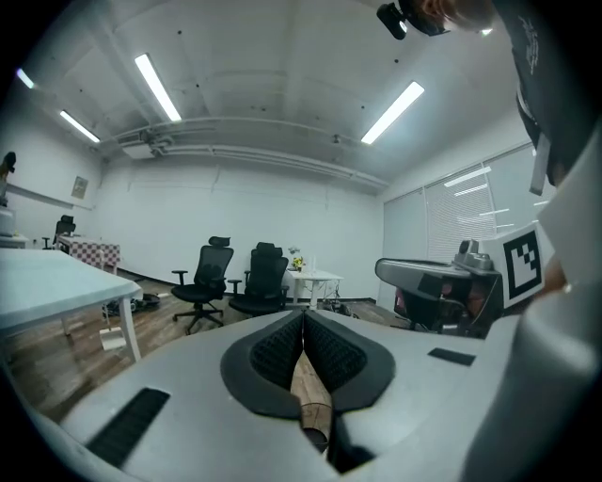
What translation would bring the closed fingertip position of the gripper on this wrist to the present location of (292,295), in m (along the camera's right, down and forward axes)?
(-0.188, 1.033, 2.574)

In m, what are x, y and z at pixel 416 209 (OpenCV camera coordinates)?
(2.101, -0.563, 2.142)

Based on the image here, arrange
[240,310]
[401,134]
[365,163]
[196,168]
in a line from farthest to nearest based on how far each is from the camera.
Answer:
[365,163] → [196,168] → [401,134] → [240,310]

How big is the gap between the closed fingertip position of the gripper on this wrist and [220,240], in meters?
2.142

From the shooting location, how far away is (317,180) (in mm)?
2989

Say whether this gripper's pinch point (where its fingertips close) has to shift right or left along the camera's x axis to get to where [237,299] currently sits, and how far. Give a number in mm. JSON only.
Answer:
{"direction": "left", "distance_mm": 666}

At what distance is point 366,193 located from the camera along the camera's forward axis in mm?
3189

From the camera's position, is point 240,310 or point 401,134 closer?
point 240,310

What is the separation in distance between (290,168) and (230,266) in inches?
94.43

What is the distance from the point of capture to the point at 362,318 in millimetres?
2071

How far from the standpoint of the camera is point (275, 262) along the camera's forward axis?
6.209 feet

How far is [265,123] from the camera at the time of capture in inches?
92.99

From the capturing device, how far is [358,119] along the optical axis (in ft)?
7.134

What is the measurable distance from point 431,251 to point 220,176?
13.615 ft

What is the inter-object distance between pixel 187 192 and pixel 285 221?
219.9 centimetres

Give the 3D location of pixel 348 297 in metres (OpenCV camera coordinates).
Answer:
(1.036, 1.267, 2.889)

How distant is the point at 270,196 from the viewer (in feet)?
9.077

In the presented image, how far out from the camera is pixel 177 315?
4.093 feet

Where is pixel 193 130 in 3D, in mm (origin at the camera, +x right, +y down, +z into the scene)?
(-2169, -2214, 1998)

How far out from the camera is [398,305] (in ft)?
4.844

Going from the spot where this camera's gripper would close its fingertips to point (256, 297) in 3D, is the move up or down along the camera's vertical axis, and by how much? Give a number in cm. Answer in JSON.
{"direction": "down", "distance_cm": 61.8}

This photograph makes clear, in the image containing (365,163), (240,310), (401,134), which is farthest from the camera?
(365,163)

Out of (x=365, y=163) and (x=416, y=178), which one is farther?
(x=365, y=163)

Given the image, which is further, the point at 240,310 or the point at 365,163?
the point at 365,163

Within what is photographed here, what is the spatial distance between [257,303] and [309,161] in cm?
244.6

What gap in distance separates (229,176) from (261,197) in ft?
2.784

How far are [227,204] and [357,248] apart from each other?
289.2 cm
